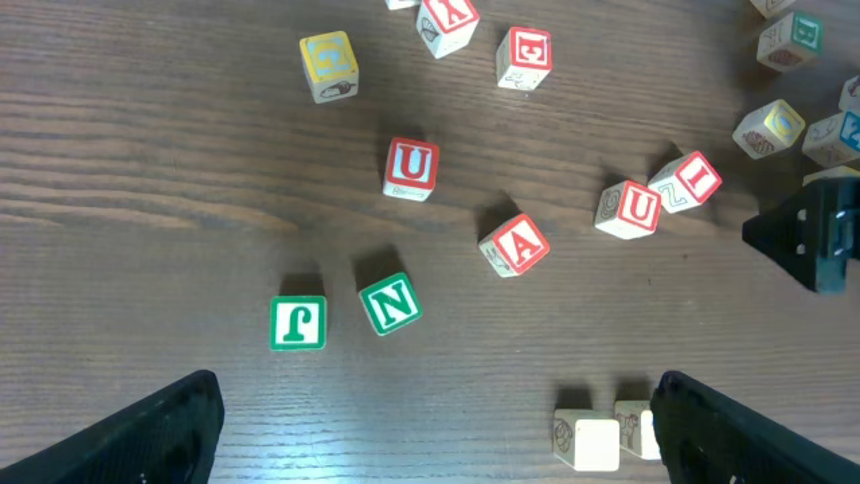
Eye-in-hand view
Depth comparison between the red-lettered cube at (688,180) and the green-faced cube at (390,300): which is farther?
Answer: The red-lettered cube.
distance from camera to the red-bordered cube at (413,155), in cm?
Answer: Around 27.2 centimetres.
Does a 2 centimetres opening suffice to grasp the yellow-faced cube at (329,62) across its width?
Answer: No.
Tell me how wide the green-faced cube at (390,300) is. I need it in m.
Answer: Around 0.030 metres.
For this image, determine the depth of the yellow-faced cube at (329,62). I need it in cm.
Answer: Around 27.0 centimetres.
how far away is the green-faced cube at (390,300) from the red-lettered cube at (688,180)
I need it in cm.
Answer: Around 22.8 centimetres.
